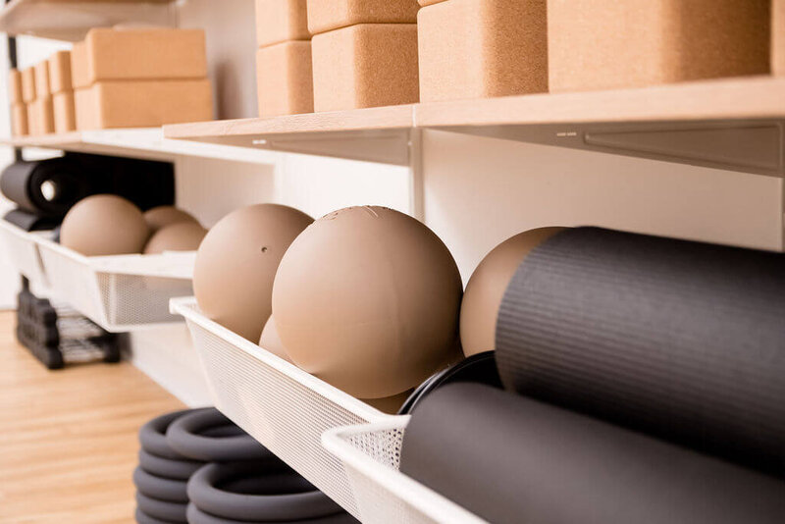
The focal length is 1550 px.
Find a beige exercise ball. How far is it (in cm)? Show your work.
Pixel: (369, 302)
Edge pixels: (300, 235), (436, 369)
Size in the image = √((436 − 300)² + (369 − 235)²) = 191 px
Actual size ≈ 22.1 cm
Depth = focal length × actual size ÷ size in the image = 1550 × 22.1 ÷ 191 = 179.3 cm
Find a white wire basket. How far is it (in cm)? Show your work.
Pixel: (279, 402)
Edge pixels: (171, 304), (359, 512)
Size in the image = √((359 − 171)² + (512 − 304)²) = 280 px
Actual size ≈ 34.2 cm
Depth = focal length × actual size ÷ size in the image = 1550 × 34.2 ÷ 280 = 189.3 cm
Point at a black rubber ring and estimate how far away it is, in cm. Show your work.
Pixel: (213, 445)
Edge pixels: (169, 428), (277, 458)
Size in the image = √((277 − 169)² + (458 − 428)²) = 112 px
Actual size ≈ 16.7 cm
Depth = focal length × actual size ÷ size in the image = 1550 × 16.7 ÷ 112 = 231.1 cm
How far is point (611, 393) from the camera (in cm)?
143.9
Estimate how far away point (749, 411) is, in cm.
135.1
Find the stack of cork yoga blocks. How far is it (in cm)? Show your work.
Pixel: (140, 78)
Edge pixels: (73, 80), (206, 75)
Size in the image = √((206 − 73)² + (80 − 75)²) = 133 px
Actual size ≈ 24.9 cm
Depth = focal length × actual size ÷ size in the image = 1550 × 24.9 ÷ 133 = 290.2 cm
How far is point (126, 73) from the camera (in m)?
2.869
